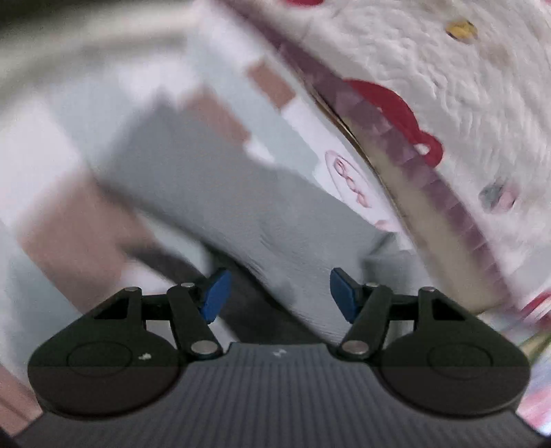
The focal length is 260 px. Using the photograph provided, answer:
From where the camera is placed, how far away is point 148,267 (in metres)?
0.140

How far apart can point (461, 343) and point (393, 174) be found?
375 millimetres

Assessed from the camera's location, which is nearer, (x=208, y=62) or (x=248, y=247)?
(x=248, y=247)

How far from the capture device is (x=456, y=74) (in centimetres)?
24.9

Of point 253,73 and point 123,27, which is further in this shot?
point 253,73

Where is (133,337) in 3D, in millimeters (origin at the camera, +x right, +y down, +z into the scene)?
(-42, 35, 61)

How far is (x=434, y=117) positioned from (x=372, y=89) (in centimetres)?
10.0

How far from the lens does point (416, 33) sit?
24.0 centimetres

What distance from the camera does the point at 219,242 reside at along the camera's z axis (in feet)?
0.582

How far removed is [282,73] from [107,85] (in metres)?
0.248

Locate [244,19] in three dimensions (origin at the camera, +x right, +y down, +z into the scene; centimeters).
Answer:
(-5.0, -30.3, 30.5)

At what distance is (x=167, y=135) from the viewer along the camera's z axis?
17.7 centimetres

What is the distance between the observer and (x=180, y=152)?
18.0cm

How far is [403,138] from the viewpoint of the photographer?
344 mm

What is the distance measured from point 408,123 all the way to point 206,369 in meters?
0.386

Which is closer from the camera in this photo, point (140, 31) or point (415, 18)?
point (140, 31)

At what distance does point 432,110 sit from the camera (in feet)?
0.977

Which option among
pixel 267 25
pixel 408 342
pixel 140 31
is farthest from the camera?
pixel 267 25

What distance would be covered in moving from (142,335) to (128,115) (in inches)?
6.40

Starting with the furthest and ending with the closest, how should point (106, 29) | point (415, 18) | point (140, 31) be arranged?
point (415, 18) > point (140, 31) > point (106, 29)

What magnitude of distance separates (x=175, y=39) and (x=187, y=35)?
3.1 centimetres

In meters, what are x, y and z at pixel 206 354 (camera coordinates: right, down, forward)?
(-0.019, 0.037, 0.061)

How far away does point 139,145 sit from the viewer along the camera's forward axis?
0.520ft
